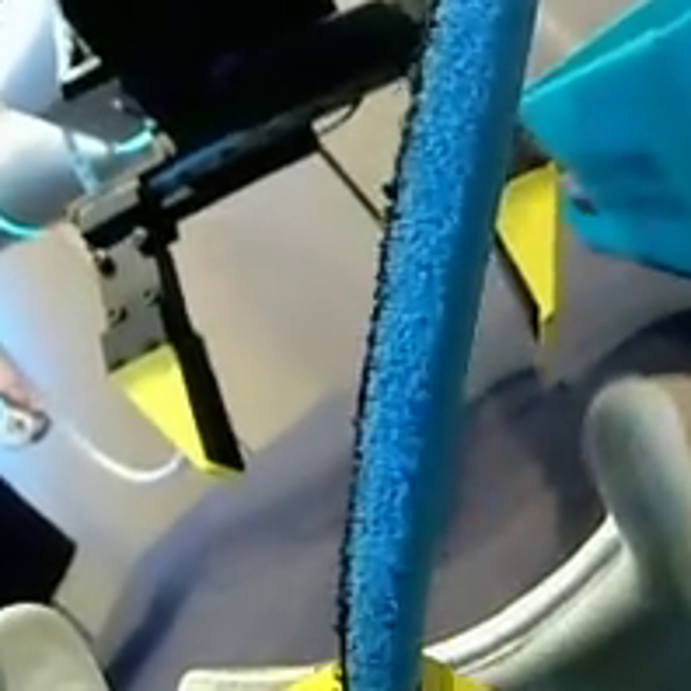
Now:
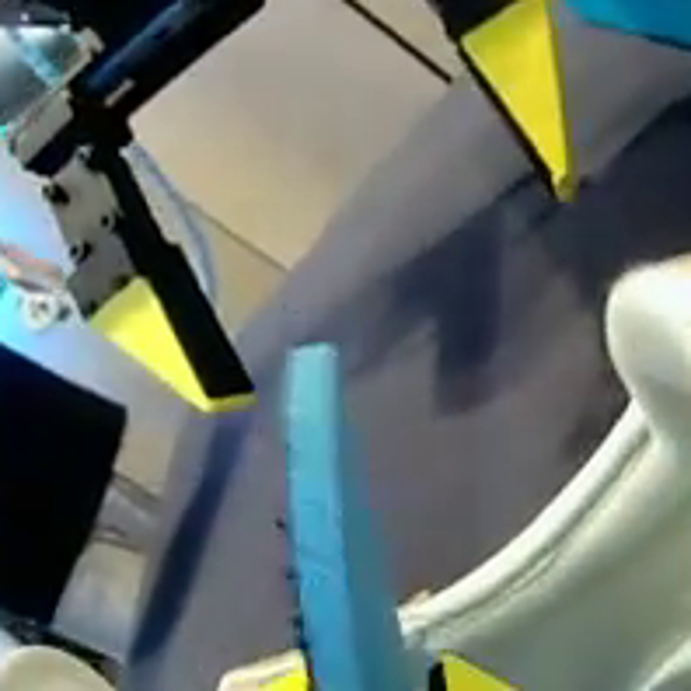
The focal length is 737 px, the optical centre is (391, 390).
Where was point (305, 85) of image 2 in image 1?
[307, 274]
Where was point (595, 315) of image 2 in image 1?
[556, 500]
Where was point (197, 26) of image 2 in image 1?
[256, 154]
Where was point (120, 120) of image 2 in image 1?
[171, 221]
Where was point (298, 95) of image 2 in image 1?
[299, 283]
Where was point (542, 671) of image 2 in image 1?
out of view
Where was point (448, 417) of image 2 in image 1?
hidden
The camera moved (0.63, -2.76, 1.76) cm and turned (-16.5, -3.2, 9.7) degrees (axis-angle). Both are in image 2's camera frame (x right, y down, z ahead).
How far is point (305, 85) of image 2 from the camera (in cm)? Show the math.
In image 1: (307, 274)
Lens distortion: too large to triangulate
Depth ~ 151.6 cm
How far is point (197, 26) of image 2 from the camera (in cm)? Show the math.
In image 1: (256, 154)
Lens distortion: too large to triangulate
Depth ~ 17.5 cm
